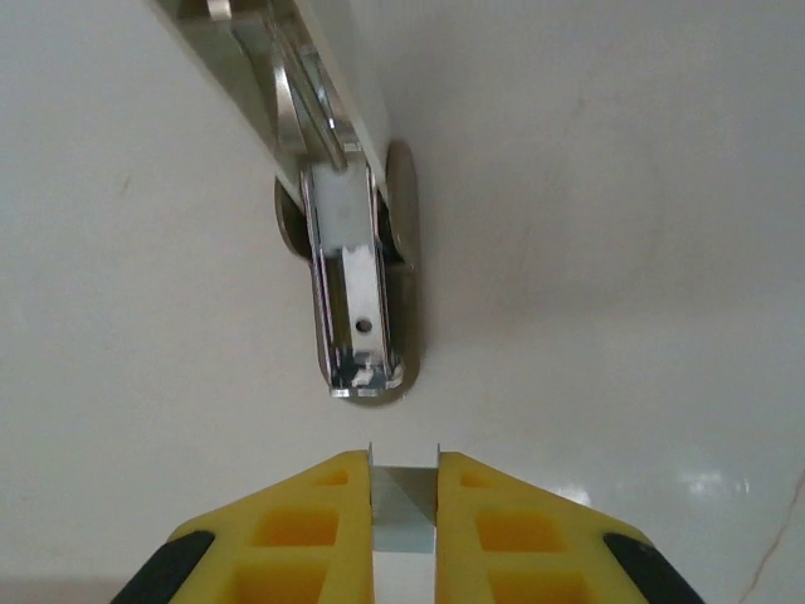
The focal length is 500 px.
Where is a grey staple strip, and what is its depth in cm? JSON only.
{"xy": [405, 515], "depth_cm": 8.8}
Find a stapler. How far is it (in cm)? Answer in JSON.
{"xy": [360, 296], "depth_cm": 11.5}
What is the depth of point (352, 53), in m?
0.082
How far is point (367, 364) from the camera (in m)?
0.121
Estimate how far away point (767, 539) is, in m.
0.123
